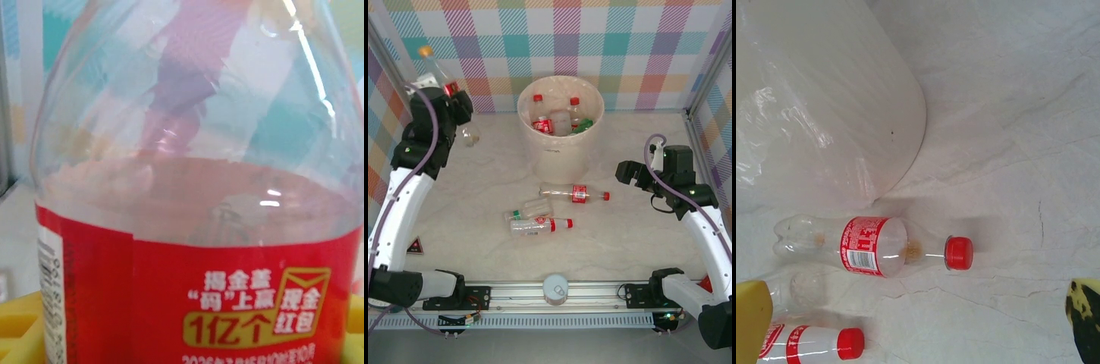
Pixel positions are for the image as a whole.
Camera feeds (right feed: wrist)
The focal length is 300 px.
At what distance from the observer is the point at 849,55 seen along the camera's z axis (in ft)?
0.755

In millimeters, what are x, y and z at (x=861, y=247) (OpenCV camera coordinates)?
(-55, 63, 291)

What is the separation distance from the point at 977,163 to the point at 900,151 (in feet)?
0.280

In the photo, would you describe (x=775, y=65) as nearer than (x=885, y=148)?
Yes

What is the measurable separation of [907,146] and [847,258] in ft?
0.452

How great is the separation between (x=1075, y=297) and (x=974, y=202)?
0.751 ft

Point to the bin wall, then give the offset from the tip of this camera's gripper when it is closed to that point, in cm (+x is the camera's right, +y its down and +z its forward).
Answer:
(788,91), offset (-8.1, -9.2, 9.1)

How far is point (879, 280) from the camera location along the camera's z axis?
0.342 m

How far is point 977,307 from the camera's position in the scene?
0.287 metres

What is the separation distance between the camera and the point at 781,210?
1.469 feet

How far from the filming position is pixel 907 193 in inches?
14.08

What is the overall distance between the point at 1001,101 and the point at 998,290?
200 millimetres

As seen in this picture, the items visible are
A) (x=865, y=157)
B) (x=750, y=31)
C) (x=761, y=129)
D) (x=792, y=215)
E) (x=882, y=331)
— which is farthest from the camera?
(x=792, y=215)

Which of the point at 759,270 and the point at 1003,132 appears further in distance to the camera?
the point at 759,270

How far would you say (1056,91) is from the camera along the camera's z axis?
311 millimetres

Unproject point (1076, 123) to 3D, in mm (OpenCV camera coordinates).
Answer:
(156, -58, 294)

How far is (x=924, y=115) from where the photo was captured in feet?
1.207

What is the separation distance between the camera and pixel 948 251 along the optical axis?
27.1 centimetres
